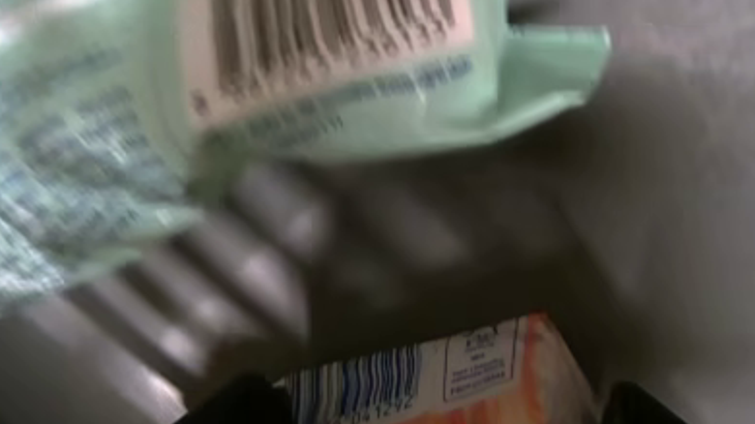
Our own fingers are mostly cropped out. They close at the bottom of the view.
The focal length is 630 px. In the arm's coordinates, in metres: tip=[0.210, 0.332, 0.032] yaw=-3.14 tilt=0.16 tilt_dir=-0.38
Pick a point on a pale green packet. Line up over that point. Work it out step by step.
Pale green packet: pixel (132, 12)
Going straight down, the gripper lands at: (432, 410)
Gap right in the image ≈ -0.028 m
Gap up in the image ≈ 0.060 m
Image right, in the arm's axes = (cos(yaw), sin(yaw)) = (cos(-3.14), sin(-3.14)) = (-1.000, -0.002)
Image up, in the arm's axes = (-sin(yaw), cos(yaw)) = (0.002, -1.000)
Move = gap right × image right + gap up × image up = -0.028 × (-1.000, -0.002) + 0.060 × (0.002, -1.000) = (0.028, -0.060) m
Goal = tip + move = (0.210, 0.332) + (0.028, -0.060) = (0.238, 0.272) m
Distance to move = √(0.028² + (-0.060)²) = 0.066 m
Lined up to begin with (within 0.02 m)? 0.066 ≥ 0.02, so no
